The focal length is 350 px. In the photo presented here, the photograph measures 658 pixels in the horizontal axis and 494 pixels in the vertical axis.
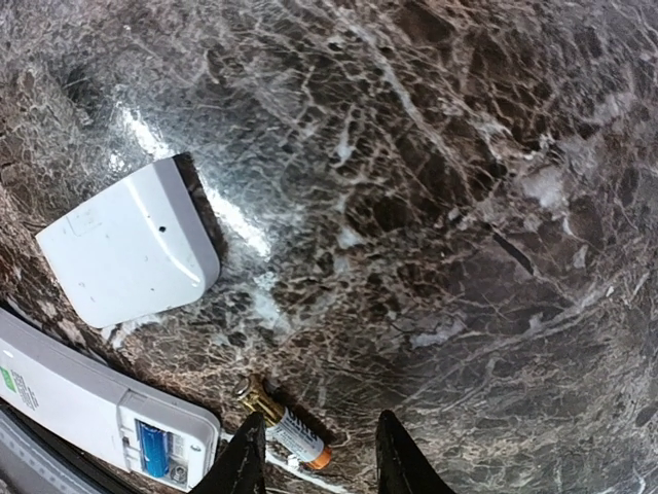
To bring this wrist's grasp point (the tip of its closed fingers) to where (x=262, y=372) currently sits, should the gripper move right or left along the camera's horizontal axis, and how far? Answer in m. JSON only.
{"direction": "left", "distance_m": 0.018}

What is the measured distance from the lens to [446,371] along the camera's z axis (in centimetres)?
9.7

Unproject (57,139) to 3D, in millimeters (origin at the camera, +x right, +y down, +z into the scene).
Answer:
(-79, -33, 82)

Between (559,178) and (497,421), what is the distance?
8.5 cm

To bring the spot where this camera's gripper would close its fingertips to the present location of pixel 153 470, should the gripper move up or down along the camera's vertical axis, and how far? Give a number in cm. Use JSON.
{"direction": "down", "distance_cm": 4.2}

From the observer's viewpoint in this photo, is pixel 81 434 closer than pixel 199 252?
No

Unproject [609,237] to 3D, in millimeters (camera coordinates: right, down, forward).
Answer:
(81, -3, 75)

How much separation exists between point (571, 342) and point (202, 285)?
11.1cm

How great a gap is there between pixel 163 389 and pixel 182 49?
0.366ft

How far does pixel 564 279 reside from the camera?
82 millimetres

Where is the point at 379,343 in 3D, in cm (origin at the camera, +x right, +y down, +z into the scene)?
(1.7, 2.7, 9.5)

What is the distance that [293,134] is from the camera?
7.6 centimetres

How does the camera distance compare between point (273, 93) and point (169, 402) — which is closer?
point (273, 93)

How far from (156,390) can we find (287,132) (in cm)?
10.0

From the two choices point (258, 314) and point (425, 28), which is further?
point (258, 314)

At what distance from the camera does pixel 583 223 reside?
2.97 inches

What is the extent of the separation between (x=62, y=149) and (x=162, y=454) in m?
0.115

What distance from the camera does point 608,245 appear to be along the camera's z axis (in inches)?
3.01

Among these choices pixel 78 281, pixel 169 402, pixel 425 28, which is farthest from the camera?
pixel 169 402

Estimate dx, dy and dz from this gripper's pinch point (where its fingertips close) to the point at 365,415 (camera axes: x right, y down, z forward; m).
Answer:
(0.015, 0.004, 0.014)

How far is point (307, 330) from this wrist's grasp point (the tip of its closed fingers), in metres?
0.029

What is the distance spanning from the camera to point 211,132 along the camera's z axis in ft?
0.256

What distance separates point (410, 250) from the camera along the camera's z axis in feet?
0.275

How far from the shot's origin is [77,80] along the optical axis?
0.075 m

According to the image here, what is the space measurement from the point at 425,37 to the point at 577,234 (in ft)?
0.207

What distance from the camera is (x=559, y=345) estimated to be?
0.295ft

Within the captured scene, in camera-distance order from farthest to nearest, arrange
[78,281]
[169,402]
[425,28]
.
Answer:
[169,402] → [78,281] → [425,28]
